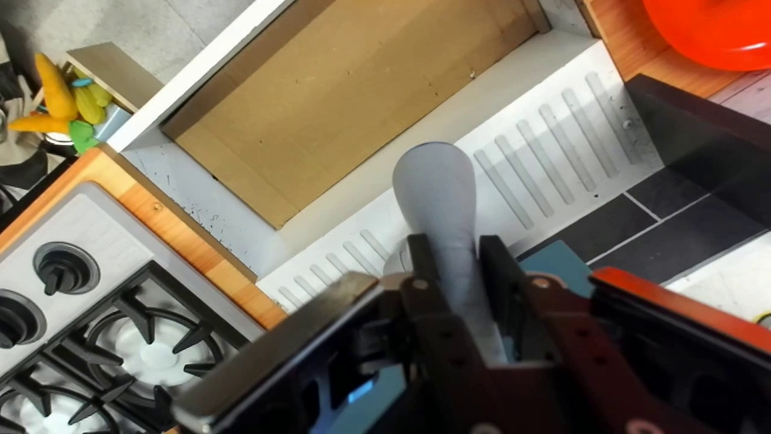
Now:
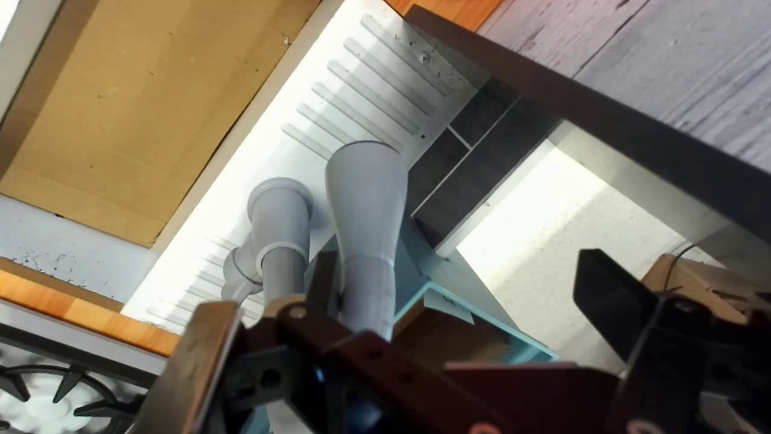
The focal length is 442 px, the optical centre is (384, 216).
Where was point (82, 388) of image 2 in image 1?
[198, 347]
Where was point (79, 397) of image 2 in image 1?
[190, 354]
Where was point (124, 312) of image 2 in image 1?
[258, 285]
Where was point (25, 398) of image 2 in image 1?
[150, 340]
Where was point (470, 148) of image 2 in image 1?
[658, 220]
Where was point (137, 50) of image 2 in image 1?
[345, 51]
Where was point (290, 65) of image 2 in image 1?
[491, 99]
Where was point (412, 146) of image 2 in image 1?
[583, 201]
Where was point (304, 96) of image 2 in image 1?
[507, 130]
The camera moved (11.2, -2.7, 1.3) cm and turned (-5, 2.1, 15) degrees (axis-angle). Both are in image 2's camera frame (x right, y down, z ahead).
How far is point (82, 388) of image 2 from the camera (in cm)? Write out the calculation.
Match in image 1: (198, 347)
Lens distortion: small
Corrected for the turn = (198, 347) rotated by (5, -2.1, -15) degrees = (219, 353)
Disparity in x = 219 - 82 = 137 px
Pixels from centre = 219 - 384 = -165 px
Depth = (focal length * move right - pixels from centre * move ahead) / disparity = (442 * 11.2 - (-165) * 1.3) / 137 = (4950.4 - (-214.5)) / 137 = 5164.9 / 137 = 37.7 cm
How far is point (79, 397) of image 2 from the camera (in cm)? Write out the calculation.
Match in image 1: (190, 354)
Lens distortion: small
Corrected for the turn = (190, 354) rotated by (5, -2.1, -15) degrees = (213, 361)
Disparity in x = 213 - 79 = 134 px
Pixels from centre = 213 - 384 = -171 px
Depth = (focal length * move right - pixels from centre * move ahead) / disparity = (442 * 11.2 - (-171) * 1.3) / 134 = (4950.4 - (-222.3)) / 134 = 5172.7 / 134 = 38.6 cm
